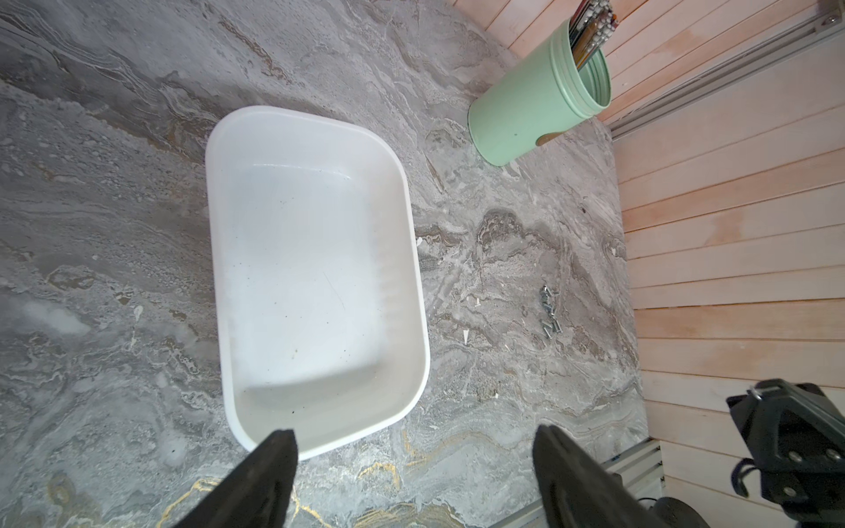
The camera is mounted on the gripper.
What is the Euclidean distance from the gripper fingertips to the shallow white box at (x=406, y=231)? 20.6cm.
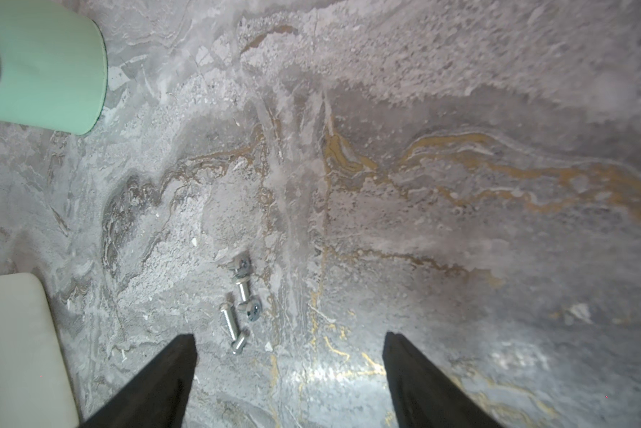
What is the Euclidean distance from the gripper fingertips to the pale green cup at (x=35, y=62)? 26.7cm.
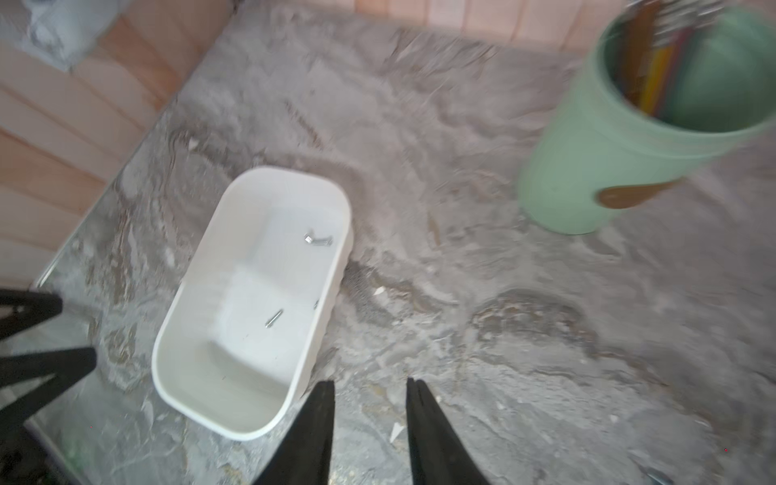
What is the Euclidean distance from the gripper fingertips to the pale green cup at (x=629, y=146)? 23.1cm.
